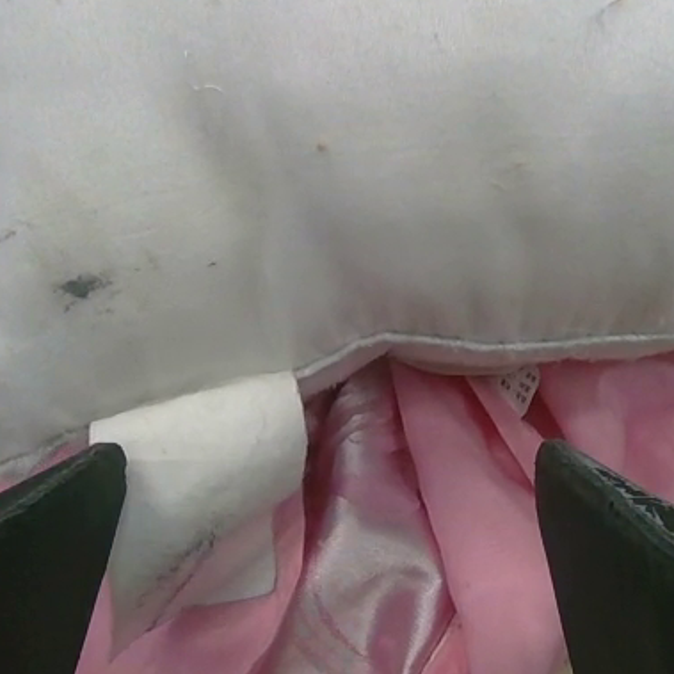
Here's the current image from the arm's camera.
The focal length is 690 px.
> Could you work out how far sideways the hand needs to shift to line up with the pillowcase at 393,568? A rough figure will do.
right: 16 millimetres
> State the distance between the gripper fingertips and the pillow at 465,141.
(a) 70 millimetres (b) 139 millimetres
(a) 70 millimetres
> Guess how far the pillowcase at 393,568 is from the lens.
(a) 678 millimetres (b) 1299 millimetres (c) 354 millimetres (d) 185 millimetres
(d) 185 millimetres
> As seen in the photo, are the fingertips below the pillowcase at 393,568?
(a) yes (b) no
(b) no
